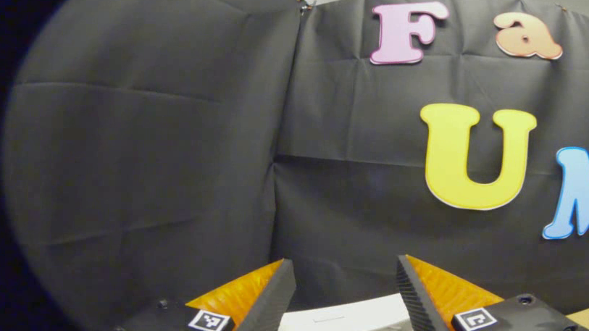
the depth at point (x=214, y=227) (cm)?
69.2
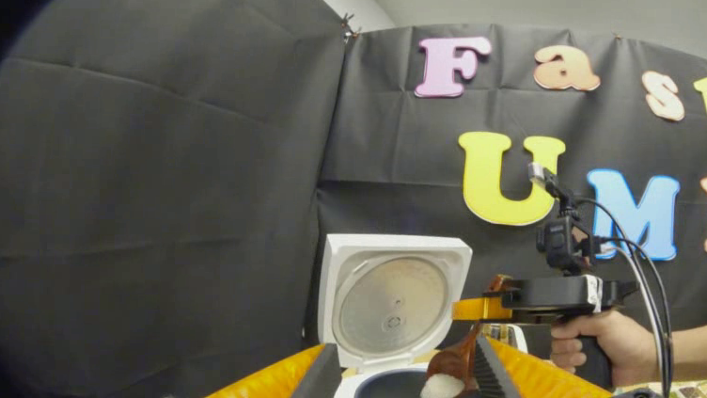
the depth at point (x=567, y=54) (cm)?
82.5
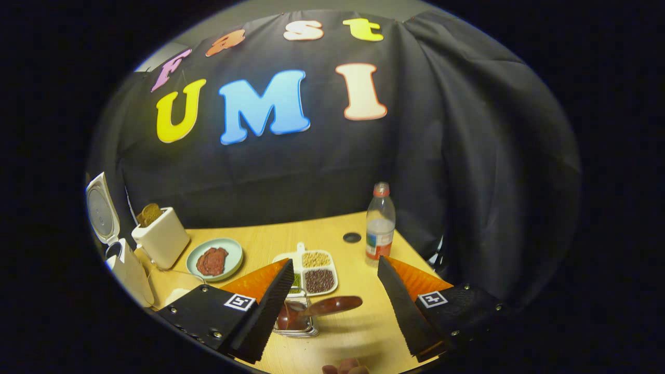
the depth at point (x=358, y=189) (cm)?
65.6
